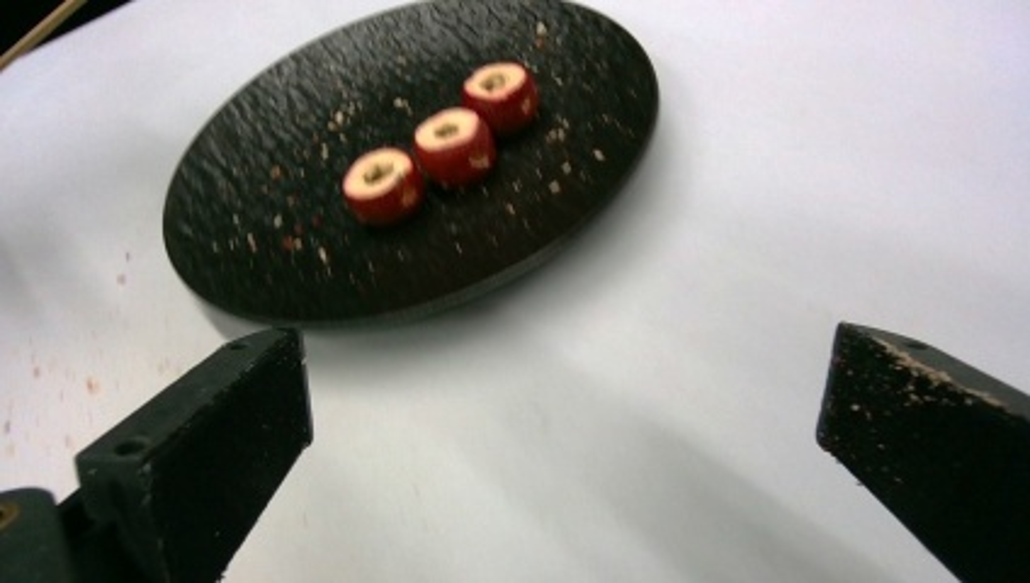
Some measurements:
(1) distance from the red fruit at column 385, row 188 to the fruit slice at column 455, row 151? In centimeters, please. Number only.
Solution: 2.9
(2) Determine whether the fruit slice at column 455, row 151 is narrower than 1.3cm. (yes/no)
Solution: no
(3) open gripper how much for the red fruit at column 385, row 188? In centimeters, please. Number only.
Solution: 2.8
